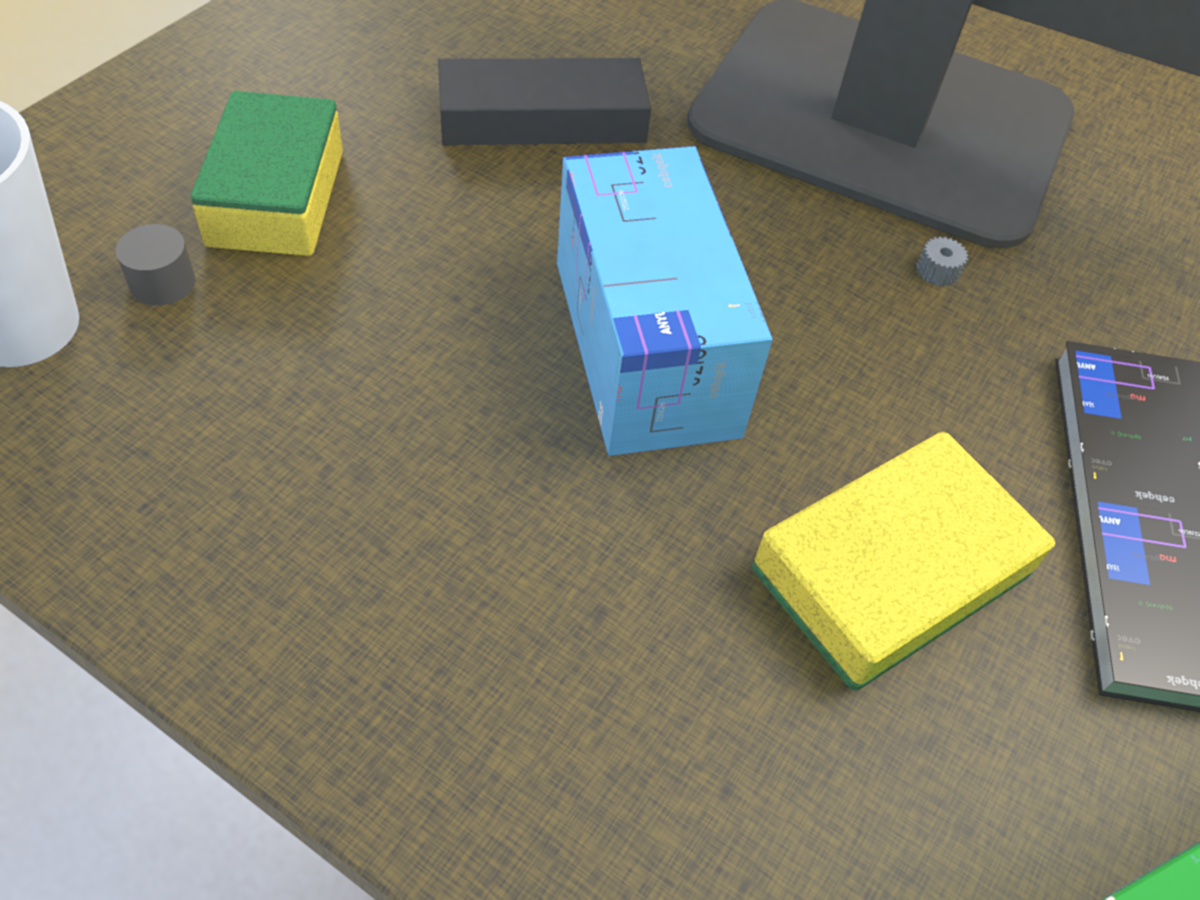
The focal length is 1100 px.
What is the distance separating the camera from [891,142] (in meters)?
0.68

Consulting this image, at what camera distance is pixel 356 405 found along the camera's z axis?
0.54 metres

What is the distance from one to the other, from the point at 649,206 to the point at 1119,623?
0.29m

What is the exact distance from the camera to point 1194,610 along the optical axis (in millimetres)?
492

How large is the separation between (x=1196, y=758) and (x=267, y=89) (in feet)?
2.02

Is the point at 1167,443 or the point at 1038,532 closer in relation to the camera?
the point at 1038,532

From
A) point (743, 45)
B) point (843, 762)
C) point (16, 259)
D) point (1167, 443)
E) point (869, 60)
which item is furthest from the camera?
point (743, 45)

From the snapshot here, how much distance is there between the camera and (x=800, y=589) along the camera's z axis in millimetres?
472

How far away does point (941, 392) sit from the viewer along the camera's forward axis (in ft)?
1.89

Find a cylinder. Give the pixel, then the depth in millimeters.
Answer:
(155,264), 553 millimeters

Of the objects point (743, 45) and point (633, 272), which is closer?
point (633, 272)

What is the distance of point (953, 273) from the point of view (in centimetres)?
61.6

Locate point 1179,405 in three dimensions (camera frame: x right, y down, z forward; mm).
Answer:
(295, -23, 563)

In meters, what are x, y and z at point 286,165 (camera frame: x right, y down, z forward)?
(-0.167, -0.151, 0.588)

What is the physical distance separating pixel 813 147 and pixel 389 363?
0.30 m

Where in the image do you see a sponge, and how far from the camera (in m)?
[268,173], 0.583 m

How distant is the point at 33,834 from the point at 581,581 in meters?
0.89

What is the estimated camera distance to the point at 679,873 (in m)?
0.42

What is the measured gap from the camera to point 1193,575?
19.78 inches
